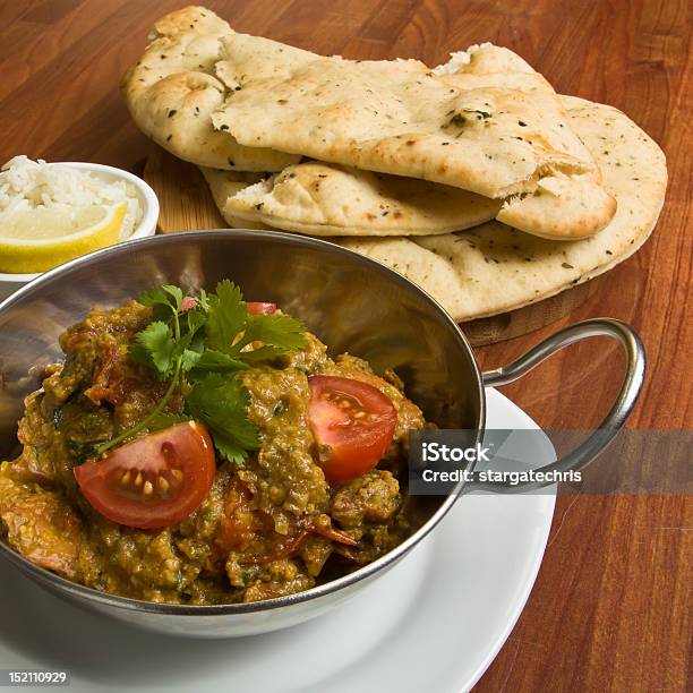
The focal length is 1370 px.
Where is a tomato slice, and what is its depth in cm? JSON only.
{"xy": [152, 477], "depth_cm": 42.1}
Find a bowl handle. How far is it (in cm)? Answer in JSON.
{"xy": [616, 409], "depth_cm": 43.1}
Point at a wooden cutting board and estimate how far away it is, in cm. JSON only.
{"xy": [205, 213], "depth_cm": 65.9}
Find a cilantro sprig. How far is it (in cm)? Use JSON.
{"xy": [208, 361], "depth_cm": 43.9}
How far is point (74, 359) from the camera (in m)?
0.461
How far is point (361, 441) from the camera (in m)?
0.442
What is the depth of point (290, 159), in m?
0.629
